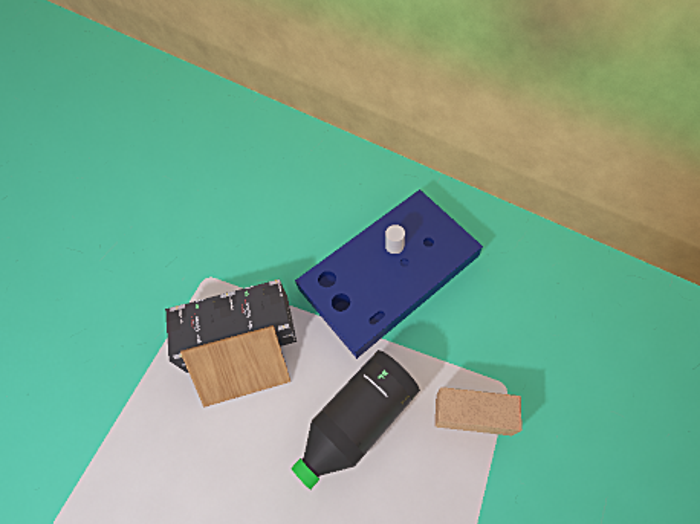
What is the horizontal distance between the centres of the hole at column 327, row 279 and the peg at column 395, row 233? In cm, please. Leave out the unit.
10.0

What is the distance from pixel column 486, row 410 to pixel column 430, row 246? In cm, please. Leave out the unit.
22.2

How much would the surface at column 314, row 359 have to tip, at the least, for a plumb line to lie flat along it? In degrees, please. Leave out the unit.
90

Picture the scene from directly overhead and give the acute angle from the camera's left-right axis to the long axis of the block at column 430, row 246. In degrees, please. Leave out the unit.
39

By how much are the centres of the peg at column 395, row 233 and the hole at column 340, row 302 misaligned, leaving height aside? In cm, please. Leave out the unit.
10.6

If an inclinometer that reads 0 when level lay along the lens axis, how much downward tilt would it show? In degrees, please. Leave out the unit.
63

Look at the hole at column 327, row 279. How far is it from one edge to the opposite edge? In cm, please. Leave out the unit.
2.3

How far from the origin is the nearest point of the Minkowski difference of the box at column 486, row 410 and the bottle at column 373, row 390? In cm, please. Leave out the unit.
2.1

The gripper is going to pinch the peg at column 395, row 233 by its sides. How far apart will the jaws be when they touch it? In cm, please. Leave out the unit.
2.4

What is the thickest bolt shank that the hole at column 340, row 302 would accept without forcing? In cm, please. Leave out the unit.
2.4

